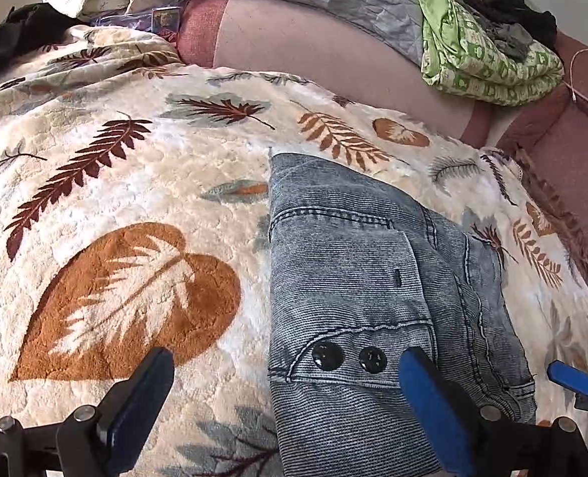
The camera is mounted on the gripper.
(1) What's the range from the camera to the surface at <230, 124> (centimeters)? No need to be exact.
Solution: Roughly 35 cm from the viewpoint.
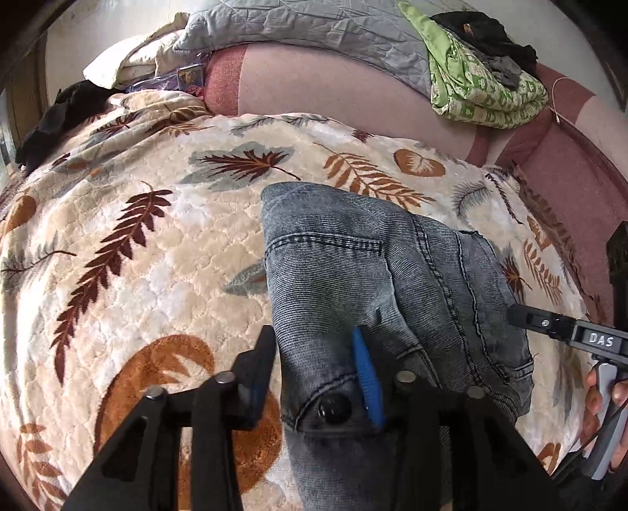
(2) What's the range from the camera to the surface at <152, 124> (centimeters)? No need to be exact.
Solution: Roughly 30 cm from the viewpoint.
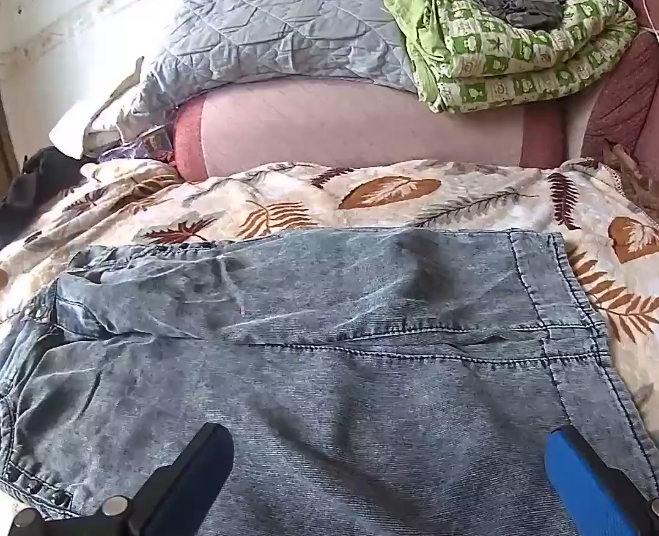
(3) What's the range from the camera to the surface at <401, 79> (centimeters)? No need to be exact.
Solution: Roughly 59 cm from the viewpoint.
